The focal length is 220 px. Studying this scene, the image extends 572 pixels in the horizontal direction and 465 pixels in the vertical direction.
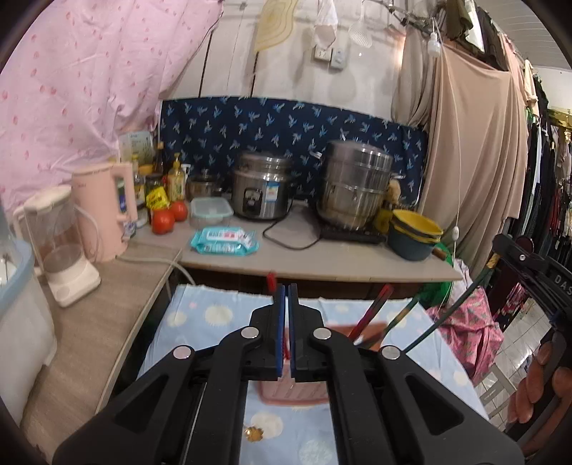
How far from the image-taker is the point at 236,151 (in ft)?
3.32

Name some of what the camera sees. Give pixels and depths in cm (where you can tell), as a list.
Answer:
- wipes pack (223, 241): 61.4 cm
- blender (61, 243)
- pink kettle (104, 211): 39.5 cm
- thin red chopstick (272, 279)
- steel steamer pot (354, 190): 72.9 cm
- counter (322, 258): 68.8 cm

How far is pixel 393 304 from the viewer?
553 mm

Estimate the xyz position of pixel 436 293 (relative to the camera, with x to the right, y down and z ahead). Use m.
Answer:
(0.699, 0.288, 0.824)

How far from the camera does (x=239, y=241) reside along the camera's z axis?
633mm

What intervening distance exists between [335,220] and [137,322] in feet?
2.34

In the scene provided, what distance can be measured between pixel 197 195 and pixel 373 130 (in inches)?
36.16

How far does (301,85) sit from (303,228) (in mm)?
756

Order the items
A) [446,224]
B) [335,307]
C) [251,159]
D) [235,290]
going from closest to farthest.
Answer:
1. [335,307]
2. [235,290]
3. [251,159]
4. [446,224]

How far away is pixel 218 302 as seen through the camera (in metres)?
0.46

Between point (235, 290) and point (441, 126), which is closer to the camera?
point (235, 290)

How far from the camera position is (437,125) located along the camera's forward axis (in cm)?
84.4

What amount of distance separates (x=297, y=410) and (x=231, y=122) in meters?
1.09

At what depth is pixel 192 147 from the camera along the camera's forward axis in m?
0.99

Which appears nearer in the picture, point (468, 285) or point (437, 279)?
point (437, 279)

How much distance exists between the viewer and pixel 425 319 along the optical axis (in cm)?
49.9

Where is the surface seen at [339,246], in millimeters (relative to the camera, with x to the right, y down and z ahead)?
(190, 52, 783)

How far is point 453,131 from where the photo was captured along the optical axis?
0.81m
